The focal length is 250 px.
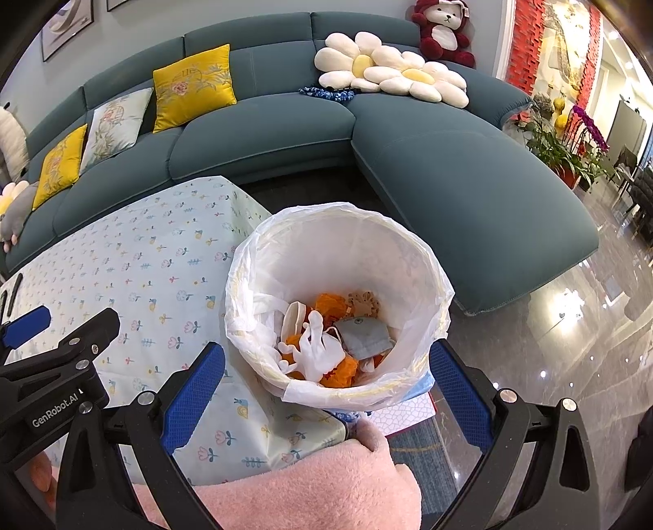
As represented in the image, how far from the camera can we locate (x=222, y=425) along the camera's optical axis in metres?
0.206

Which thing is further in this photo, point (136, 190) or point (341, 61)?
point (341, 61)

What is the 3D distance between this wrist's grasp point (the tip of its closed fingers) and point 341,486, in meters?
0.127

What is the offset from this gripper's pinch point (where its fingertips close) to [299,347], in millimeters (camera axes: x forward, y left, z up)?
(258, 47, -79)

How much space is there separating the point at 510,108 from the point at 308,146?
41.00 inches

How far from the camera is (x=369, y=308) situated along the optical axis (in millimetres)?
452

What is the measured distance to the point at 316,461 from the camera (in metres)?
0.174

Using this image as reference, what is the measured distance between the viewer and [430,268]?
0.962 feet

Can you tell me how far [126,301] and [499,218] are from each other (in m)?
0.707

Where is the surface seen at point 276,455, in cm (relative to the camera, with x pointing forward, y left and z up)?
(20.0, 5.2, -17.9)

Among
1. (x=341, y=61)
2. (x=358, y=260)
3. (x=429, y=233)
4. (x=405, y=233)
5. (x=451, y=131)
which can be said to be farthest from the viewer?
(x=341, y=61)

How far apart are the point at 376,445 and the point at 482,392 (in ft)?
0.655

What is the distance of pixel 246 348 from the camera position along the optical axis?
226mm

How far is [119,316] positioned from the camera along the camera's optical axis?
276mm

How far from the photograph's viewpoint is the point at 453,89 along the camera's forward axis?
2.807 feet

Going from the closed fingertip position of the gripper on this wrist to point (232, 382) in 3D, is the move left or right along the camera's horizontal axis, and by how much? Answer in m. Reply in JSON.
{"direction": "left", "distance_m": 0.101}

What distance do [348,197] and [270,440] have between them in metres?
1.041

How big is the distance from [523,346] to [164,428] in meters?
1.012

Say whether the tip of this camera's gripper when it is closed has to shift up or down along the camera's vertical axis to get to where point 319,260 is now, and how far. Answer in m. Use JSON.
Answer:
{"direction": "up", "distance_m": 0.058}

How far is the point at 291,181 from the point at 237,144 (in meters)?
0.439

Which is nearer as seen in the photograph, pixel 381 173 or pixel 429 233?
pixel 429 233

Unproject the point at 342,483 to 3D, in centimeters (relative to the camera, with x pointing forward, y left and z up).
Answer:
(14.6, -1.1, -16.2)

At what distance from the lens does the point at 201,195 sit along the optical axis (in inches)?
16.90

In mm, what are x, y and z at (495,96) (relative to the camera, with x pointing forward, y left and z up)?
(830, -848, 906)

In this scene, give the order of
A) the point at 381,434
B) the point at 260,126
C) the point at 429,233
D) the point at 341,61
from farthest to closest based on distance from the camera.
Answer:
1. the point at 341,61
2. the point at 260,126
3. the point at 429,233
4. the point at 381,434

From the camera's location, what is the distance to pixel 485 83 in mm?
852

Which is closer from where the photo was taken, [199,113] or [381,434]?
[381,434]
